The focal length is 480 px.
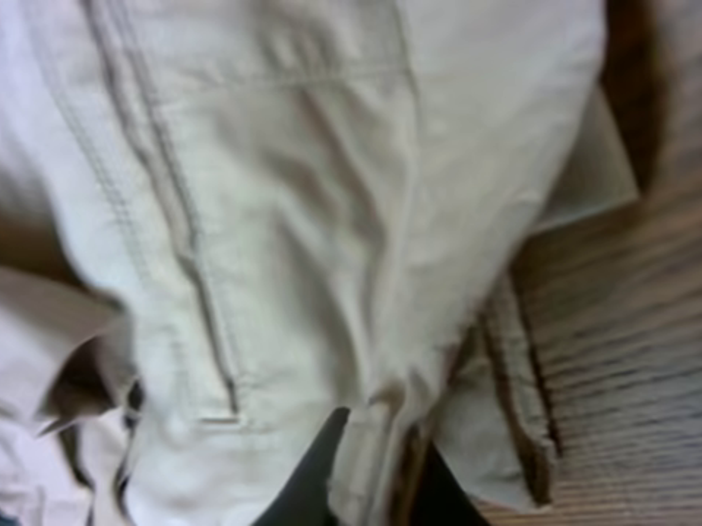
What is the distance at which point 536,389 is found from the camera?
12.9 cm

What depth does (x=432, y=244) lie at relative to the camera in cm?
12.1

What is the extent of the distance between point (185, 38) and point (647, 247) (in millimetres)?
138

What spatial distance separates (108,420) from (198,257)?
10.7 centimetres

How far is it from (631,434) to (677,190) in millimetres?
64

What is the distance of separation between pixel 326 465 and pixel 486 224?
68 millimetres

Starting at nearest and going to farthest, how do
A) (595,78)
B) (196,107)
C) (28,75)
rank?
(595,78)
(196,107)
(28,75)

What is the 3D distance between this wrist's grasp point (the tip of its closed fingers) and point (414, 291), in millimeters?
42

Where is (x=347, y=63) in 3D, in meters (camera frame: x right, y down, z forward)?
(-0.001, -0.052, 0.123)

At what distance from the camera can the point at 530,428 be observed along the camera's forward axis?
0.134 meters

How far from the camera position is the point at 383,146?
126 mm

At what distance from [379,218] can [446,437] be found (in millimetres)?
71

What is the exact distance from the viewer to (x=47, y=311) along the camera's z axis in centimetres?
19.8

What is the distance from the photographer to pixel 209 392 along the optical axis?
18.2 cm

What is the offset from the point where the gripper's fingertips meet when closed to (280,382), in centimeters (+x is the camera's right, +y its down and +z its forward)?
(-2.8, 0.6, 6.9)

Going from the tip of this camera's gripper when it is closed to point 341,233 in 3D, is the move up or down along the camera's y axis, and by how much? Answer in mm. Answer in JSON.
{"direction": "up", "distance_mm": 43}

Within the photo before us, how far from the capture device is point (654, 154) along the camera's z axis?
94mm

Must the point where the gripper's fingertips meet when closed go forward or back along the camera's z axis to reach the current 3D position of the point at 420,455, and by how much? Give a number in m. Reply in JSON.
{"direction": "back", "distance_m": 0.024}

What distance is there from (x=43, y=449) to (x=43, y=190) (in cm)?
13.0

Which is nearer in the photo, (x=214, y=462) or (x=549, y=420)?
(x=549, y=420)

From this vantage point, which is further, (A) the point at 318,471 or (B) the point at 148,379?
(B) the point at 148,379

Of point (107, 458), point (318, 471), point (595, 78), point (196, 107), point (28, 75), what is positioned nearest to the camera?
point (318, 471)

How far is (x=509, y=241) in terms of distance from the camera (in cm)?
11.2

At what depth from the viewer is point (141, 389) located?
0.669 feet

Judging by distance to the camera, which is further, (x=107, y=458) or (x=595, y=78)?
(x=107, y=458)

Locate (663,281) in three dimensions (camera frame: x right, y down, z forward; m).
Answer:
(0.069, 0.004, 0.101)

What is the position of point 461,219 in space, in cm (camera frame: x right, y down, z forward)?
(2.7, -1.1, 11.5)
